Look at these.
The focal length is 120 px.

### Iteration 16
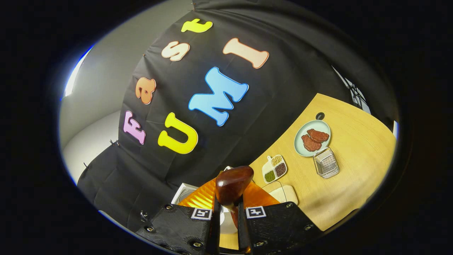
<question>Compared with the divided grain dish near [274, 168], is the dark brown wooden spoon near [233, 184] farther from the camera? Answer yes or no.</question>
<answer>No.</answer>
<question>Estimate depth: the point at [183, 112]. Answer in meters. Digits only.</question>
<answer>0.741</answer>
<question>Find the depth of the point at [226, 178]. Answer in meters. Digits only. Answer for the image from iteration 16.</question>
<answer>0.077</answer>

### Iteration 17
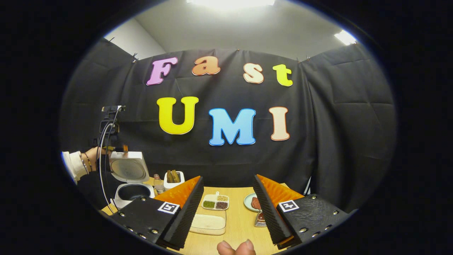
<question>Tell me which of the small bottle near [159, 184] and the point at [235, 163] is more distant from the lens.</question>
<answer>point at [235, 163]</answer>
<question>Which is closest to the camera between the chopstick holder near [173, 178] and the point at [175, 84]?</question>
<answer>chopstick holder near [173, 178]</answer>
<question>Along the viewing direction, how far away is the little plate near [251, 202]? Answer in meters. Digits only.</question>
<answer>0.520</answer>

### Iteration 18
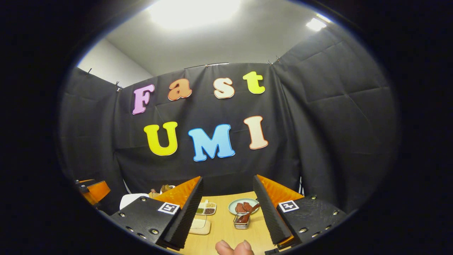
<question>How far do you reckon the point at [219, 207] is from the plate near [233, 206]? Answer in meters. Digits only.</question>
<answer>0.093</answer>
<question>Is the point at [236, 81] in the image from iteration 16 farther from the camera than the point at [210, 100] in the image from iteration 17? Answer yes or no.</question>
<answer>No.</answer>
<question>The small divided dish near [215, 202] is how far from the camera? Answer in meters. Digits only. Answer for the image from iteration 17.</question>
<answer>0.524</answer>
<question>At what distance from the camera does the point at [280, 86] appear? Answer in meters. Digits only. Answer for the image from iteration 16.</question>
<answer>0.656</answer>
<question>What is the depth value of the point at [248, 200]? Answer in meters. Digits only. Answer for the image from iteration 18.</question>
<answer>0.629</answer>
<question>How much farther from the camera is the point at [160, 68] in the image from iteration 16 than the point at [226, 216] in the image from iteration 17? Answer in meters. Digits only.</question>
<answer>0.215</answer>
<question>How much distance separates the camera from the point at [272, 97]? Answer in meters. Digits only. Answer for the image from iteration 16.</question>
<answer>0.691</answer>
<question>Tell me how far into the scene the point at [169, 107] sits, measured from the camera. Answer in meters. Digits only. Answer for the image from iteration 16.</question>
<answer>0.726</answer>
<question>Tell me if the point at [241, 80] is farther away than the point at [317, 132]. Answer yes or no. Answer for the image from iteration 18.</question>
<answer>Yes.</answer>
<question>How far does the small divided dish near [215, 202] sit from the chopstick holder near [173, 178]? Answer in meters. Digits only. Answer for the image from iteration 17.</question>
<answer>0.281</answer>
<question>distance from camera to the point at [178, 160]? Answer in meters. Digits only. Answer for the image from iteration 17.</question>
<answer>0.779</answer>
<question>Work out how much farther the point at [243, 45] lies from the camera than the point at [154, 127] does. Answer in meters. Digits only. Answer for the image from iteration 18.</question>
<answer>0.915</answer>
